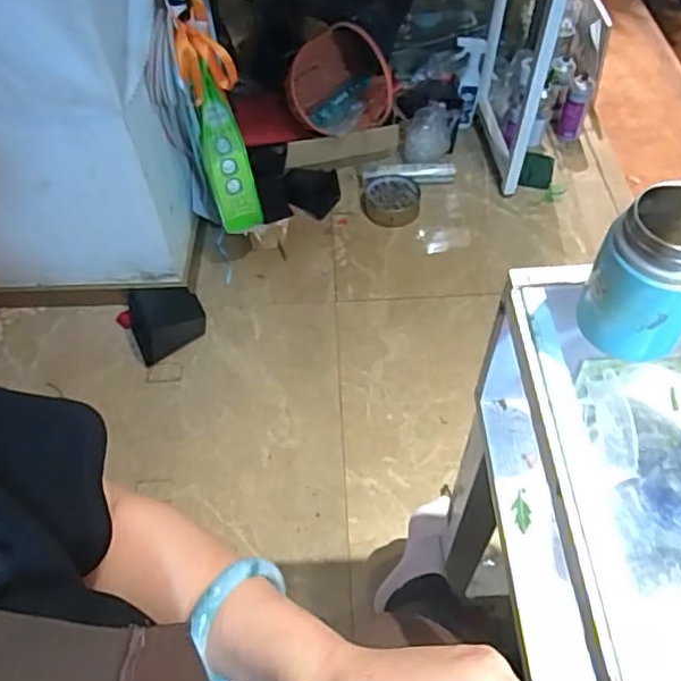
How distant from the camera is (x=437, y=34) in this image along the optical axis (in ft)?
6.108

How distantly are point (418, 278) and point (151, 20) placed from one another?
0.754 meters

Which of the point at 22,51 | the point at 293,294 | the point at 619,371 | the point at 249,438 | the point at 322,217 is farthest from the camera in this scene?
the point at 322,217

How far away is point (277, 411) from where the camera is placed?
1290mm

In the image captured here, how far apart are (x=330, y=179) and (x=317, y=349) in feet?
1.563

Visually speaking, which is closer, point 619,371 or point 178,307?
point 619,371

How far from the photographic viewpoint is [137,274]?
1383mm

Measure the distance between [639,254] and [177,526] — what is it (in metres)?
0.318

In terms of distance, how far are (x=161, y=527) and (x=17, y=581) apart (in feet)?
0.455

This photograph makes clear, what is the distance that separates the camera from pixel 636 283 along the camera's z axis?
384 mm

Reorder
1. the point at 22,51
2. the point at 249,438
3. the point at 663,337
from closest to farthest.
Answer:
1. the point at 663,337
2. the point at 22,51
3. the point at 249,438

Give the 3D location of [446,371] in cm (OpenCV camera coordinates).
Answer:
(22.1, 6.5, 131.4)

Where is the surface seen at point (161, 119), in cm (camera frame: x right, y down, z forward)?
(-35.9, -44.3, 128.2)

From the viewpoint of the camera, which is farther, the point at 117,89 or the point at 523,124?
the point at 523,124

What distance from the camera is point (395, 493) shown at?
3.898ft

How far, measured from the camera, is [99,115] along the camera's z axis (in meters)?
1.057

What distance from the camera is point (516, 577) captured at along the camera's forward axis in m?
0.518

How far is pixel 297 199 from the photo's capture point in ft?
5.283

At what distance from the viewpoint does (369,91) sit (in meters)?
1.600

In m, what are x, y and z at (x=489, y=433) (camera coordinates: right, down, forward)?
(0.141, 0.087, 0.594)

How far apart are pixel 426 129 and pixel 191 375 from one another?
86.0 centimetres

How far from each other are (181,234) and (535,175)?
2.985 feet

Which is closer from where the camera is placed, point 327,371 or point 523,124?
point 327,371
